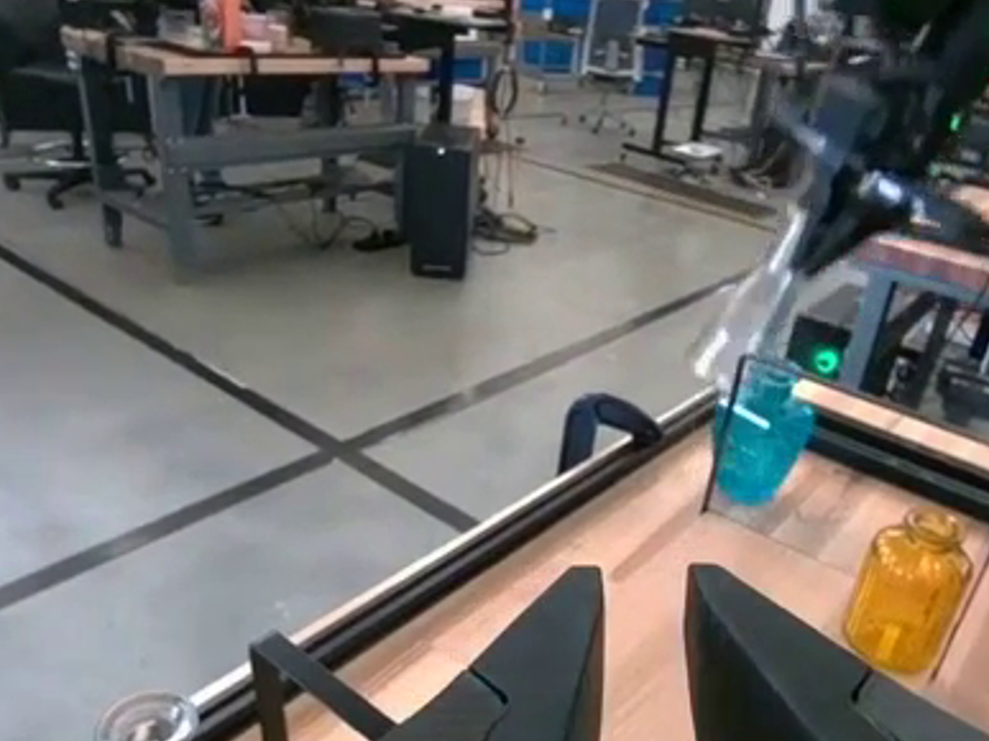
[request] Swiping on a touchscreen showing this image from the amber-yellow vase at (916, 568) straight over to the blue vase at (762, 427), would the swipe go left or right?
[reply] Left.
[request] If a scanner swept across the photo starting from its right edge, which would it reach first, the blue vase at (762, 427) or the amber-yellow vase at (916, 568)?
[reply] The amber-yellow vase.
